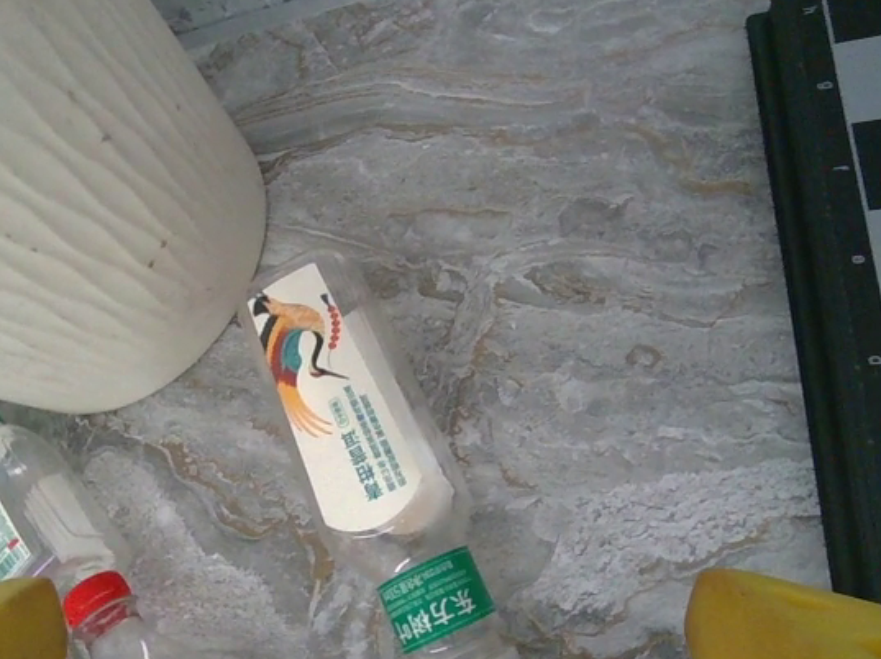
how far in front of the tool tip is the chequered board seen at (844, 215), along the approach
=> 174 millimetres.
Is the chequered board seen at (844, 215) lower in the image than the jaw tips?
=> No.
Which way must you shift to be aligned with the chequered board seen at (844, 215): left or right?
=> Right.
